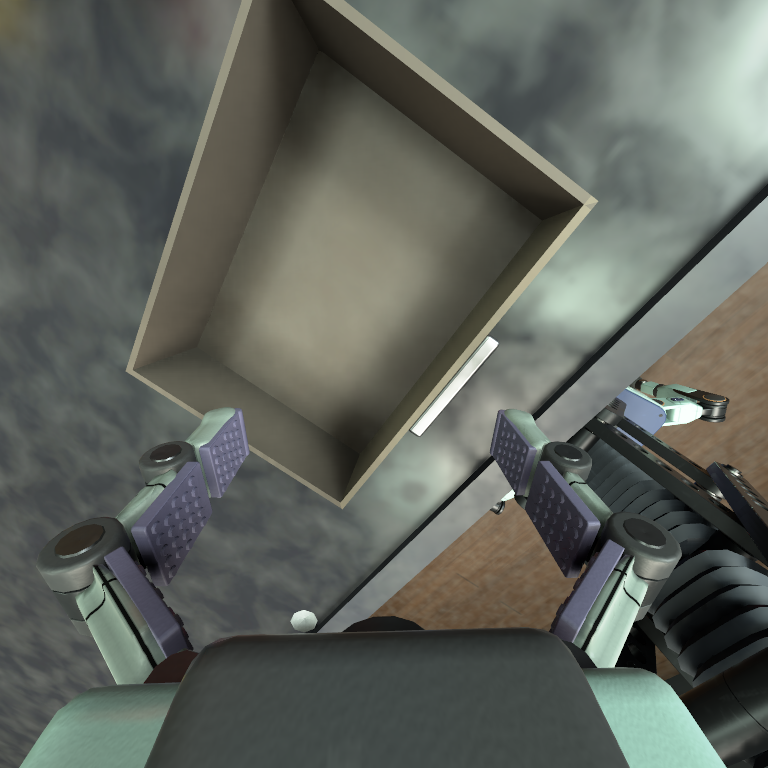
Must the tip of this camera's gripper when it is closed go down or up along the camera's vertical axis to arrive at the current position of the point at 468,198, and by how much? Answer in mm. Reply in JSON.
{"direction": "up", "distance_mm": 107}

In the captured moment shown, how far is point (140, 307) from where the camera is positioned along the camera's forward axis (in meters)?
0.229

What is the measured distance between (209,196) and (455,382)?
132 mm

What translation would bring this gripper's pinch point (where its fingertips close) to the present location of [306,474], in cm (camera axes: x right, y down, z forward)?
(-3.6, 2.8, 3.1)

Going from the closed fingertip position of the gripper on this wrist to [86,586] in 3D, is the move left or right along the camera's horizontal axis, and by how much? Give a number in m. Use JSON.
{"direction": "left", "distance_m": 0.060}

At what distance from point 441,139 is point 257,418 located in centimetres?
16.5

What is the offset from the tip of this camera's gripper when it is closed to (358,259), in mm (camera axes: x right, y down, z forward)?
(-8, -85, 29)

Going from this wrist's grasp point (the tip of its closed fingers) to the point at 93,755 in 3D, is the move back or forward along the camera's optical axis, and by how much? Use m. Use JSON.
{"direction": "back", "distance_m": 0.105}

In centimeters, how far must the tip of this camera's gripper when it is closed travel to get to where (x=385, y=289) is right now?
7.8

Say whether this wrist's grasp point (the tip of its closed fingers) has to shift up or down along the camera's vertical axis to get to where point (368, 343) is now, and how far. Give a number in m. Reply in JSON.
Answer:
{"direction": "up", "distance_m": 0.043}

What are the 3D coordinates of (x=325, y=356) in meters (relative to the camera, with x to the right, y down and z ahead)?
(-0.035, -0.016, 0.190)

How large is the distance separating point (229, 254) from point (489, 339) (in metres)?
0.143

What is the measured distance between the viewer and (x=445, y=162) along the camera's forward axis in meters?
0.146

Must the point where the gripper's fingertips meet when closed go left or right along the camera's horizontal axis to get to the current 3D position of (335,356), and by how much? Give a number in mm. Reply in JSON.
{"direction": "left", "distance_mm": 24}

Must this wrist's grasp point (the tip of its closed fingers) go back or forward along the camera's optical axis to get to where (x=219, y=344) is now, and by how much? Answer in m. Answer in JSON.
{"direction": "forward", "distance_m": 0.059}

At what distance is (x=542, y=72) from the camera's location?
152mm

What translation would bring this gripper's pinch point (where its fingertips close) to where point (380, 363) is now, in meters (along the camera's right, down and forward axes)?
(0.003, -0.032, 0.047)

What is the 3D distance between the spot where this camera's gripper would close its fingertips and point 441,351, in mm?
63

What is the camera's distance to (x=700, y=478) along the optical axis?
0.601 meters

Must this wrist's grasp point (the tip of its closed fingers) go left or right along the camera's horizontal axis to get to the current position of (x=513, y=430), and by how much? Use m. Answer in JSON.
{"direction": "right", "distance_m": 0.055}
